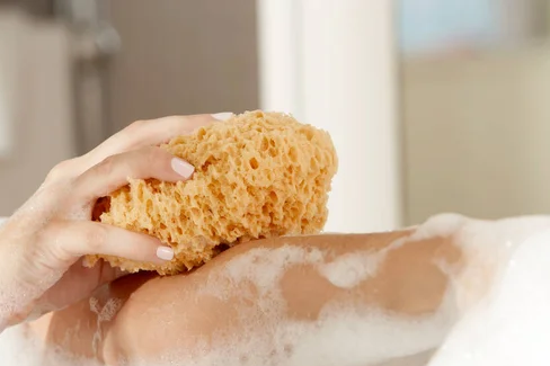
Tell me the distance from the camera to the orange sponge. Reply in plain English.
616 millimeters from the camera.
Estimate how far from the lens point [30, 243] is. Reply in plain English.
The depth is 653 millimeters.
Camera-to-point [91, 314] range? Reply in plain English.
The depth is 696 millimeters.
